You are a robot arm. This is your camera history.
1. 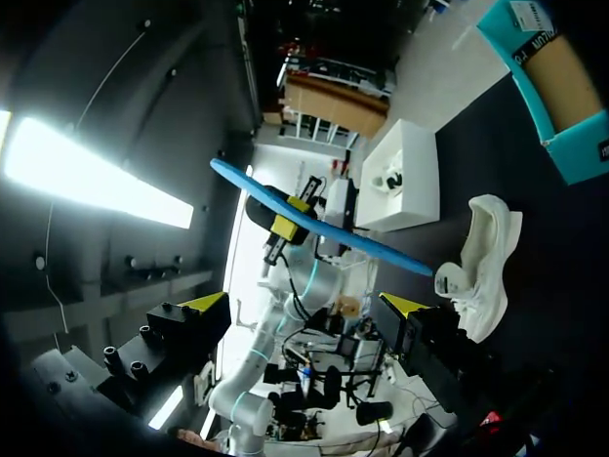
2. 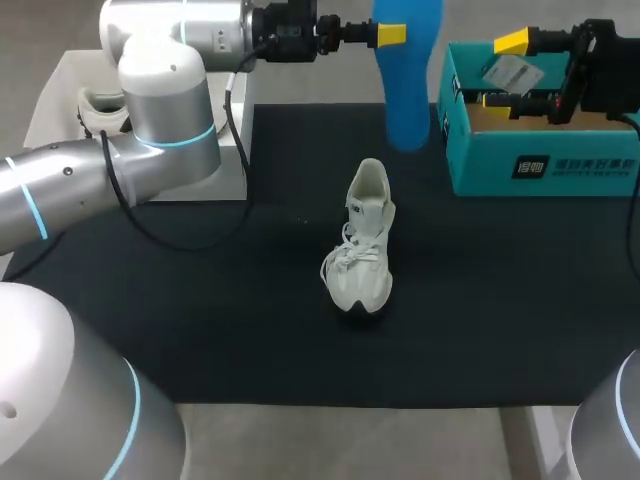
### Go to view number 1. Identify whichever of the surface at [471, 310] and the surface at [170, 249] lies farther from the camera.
The surface at [170, 249] is the farther one.

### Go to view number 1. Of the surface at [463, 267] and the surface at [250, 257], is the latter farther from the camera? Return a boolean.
true

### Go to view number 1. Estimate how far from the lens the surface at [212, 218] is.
Maybe 15.8 ft.

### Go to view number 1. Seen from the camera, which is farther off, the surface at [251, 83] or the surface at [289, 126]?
The more distant is the surface at [289, 126].

